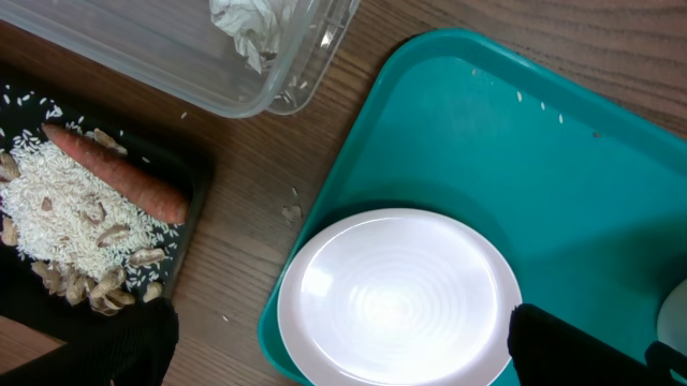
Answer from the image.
Question: To tow the carrot toward the nearer side edge of the picture, do you pull it left?
Answer: Yes.

Question: If the robot shifts sideways to the camera's right, does it go toward or away from the black tray seen at column 39, row 310?
Answer: Away from.

